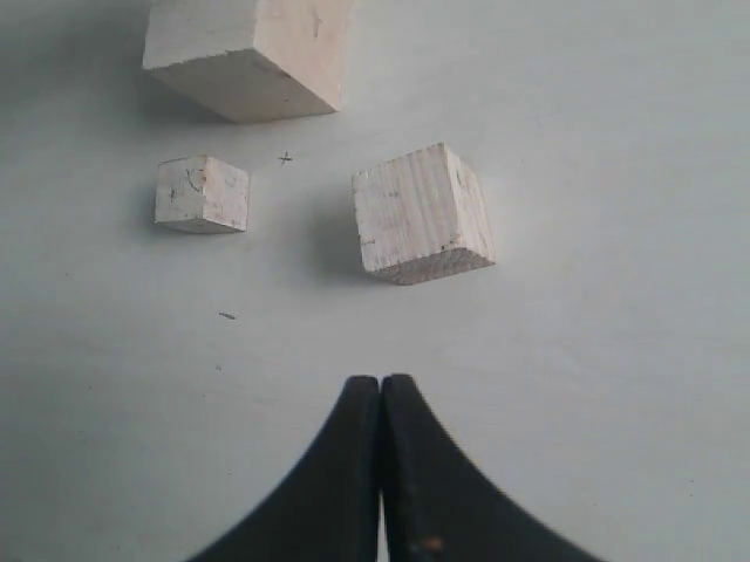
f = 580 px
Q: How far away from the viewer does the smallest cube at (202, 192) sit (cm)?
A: The depth is 34.3 cm.
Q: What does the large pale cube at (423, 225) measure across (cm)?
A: Roughly 6.5 cm.
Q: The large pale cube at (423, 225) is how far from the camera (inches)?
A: 10.2 in, roughly.
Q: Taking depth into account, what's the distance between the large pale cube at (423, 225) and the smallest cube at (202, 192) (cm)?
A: 15.2 cm
